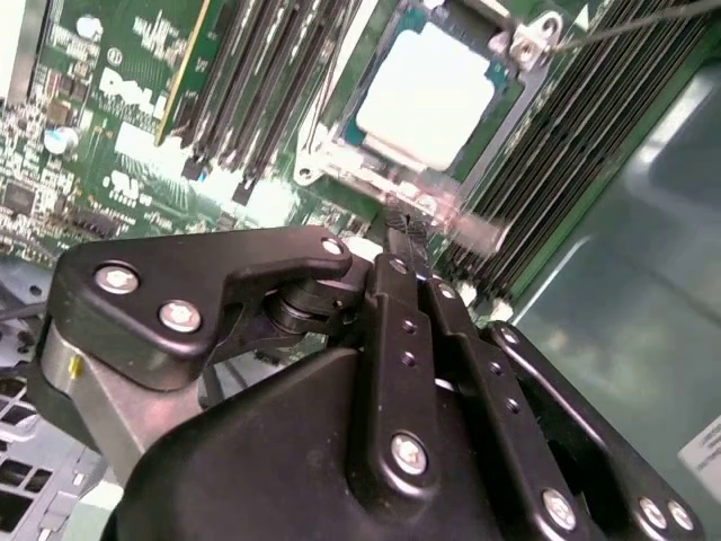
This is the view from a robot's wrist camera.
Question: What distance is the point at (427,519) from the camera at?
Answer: 6.3 centimetres

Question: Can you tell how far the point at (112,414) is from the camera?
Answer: 6.5 centimetres

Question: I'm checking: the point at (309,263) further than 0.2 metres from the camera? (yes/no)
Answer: No

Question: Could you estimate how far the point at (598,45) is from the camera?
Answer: 17.0 centimetres

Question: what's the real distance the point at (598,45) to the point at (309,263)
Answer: 14.9 centimetres

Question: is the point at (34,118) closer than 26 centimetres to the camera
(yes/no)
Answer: Yes

